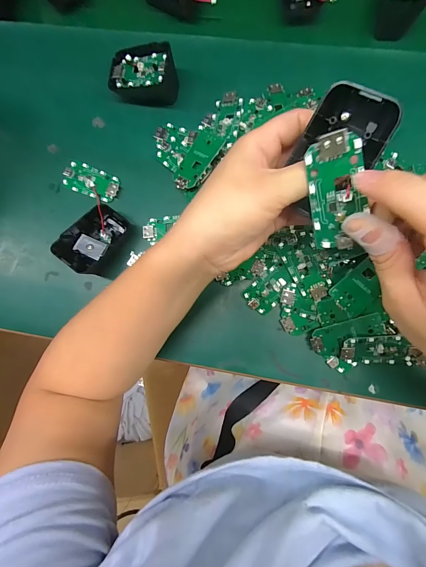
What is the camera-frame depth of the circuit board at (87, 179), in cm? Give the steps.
Edge pixels: (63, 170), (118, 193)
Real span parallel to the image plane ≈ 6.4 cm
Apparent span = √((118 − 63)² + (193 − 170)²) = 60 px
Focal length ≈ 290 px
Depth = focal length × real span ÷ apparent span = 290 × 6.4 ÷ 60 = 30.9 cm
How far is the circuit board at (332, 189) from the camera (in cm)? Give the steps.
Edge pixels: (331, 131), (343, 250)
Real span parallel to the image plane ≈ 6.6 cm
Apparent span = √((343 − 331)² + (250 − 131)²) = 120 px
Depth = focal length × real span ÷ apparent span = 290 × 6.6 ÷ 120 = 15.9 cm
